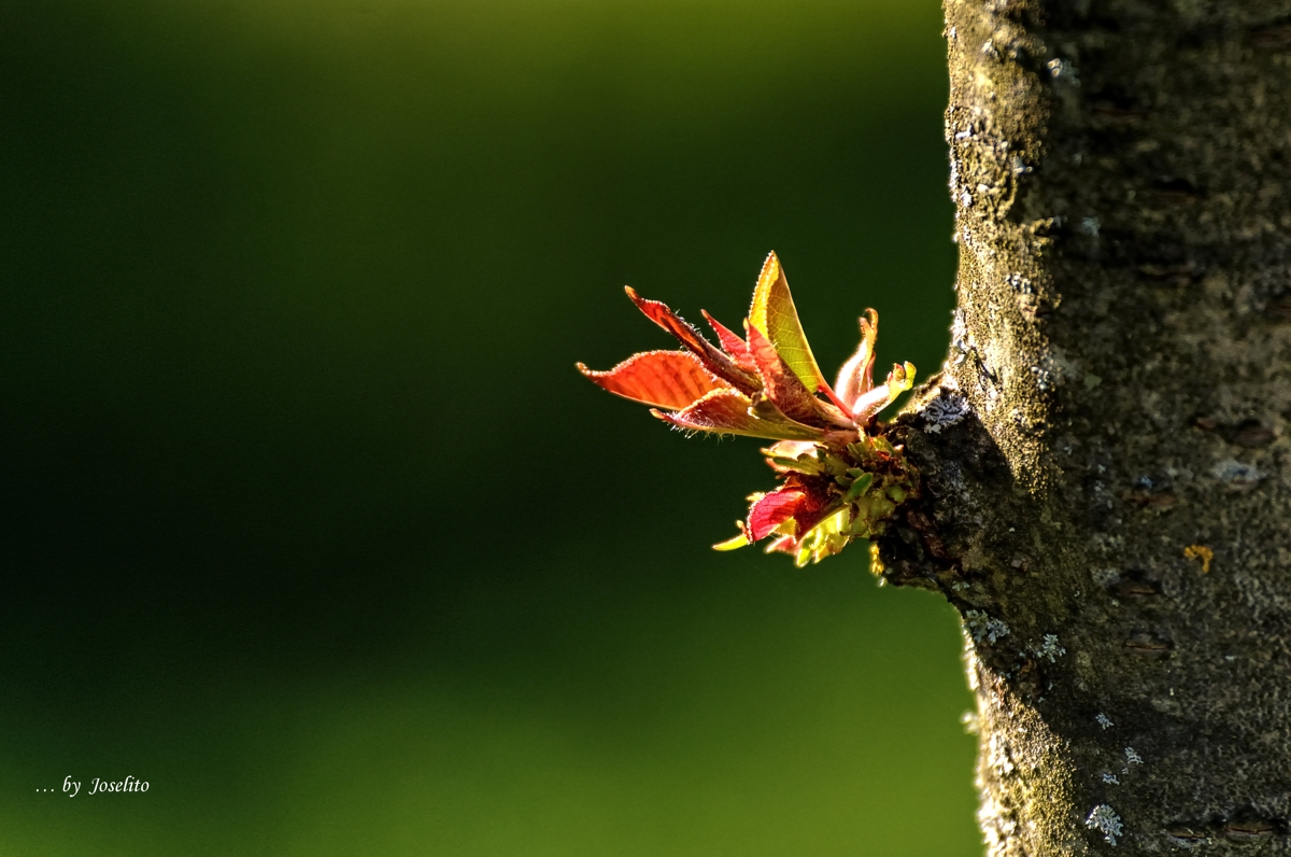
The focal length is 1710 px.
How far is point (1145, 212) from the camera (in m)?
0.182
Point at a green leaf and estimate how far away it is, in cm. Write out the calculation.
Pixel: (782, 323)
Endpoints: (762, 265), (812, 391)
Size in pixels = √((812 − 762)² + (391 − 265)²) = 136 px
Real size ≈ 1.7 cm
Distance = focal length × real size / size in pixels = 1710 × 1.7 / 136 = 21.4 cm
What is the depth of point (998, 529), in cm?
20.6
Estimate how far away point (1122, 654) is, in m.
0.199
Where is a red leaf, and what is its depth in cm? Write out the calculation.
Pixel: (737, 418)
Endpoints: (651, 410), (824, 433)
Size in pixels = √((824 − 651)² + (433 − 410)²) = 175 px
Real size ≈ 2.2 cm
Distance = focal length × real size / size in pixels = 1710 × 2.2 / 175 = 21.5 cm
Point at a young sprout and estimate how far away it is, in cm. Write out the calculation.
Pixel: (785, 413)
Endpoints: (627, 287), (891, 515)
Size in pixels = √((891 − 627)² + (515 − 287)²) = 349 px
Real size ≈ 4.4 cm
Distance = focal length × real size / size in pixels = 1710 × 4.4 / 349 = 21.6 cm
